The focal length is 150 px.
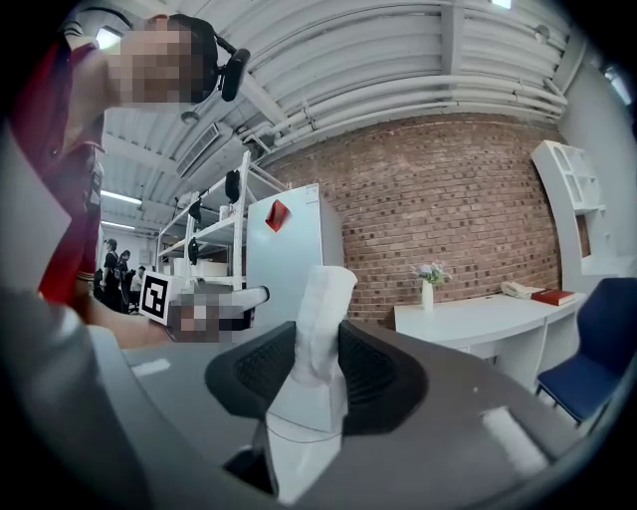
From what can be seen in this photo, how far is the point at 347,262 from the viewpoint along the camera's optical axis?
4.249 ft

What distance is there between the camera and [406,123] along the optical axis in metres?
1.160

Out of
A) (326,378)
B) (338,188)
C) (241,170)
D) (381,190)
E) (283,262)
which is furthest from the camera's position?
(338,188)

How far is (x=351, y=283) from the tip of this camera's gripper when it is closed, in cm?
4.3

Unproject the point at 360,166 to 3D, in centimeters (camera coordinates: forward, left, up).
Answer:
(133.6, -42.4, 81.5)

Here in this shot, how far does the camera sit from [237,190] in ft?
3.128

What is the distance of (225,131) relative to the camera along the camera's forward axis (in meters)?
1.380

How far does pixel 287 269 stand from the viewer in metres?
0.792

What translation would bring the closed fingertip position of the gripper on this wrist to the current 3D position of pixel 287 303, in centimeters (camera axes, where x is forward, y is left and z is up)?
(66.2, 15.5, -23.1)

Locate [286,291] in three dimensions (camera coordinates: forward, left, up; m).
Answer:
(0.779, 0.168, -0.221)

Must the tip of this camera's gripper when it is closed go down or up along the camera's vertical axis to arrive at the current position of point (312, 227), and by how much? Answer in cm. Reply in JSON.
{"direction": "up", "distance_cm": 16.8}

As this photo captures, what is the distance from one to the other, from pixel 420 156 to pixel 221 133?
2.162 metres

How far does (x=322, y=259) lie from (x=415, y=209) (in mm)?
941

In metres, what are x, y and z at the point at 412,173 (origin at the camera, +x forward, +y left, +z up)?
(1.122, -0.842, 0.676)

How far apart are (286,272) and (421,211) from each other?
1145 millimetres

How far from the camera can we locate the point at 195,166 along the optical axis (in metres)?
1.760

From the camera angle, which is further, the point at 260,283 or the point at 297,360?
the point at 260,283

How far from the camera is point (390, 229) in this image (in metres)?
1.171

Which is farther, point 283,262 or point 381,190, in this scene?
point 381,190

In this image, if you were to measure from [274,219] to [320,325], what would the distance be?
2.679 ft

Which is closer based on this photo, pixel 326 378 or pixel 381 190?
pixel 326 378

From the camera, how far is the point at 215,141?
1.430 meters

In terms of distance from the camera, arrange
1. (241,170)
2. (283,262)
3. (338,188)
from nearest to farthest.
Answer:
1. (283,262)
2. (241,170)
3. (338,188)

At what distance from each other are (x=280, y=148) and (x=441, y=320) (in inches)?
86.18

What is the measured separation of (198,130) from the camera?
4.658 feet

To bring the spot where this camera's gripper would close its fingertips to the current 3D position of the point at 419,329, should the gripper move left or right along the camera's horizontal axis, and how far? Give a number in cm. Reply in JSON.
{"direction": "right", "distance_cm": 51.0}

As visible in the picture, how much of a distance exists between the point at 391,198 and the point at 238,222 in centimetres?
123.1
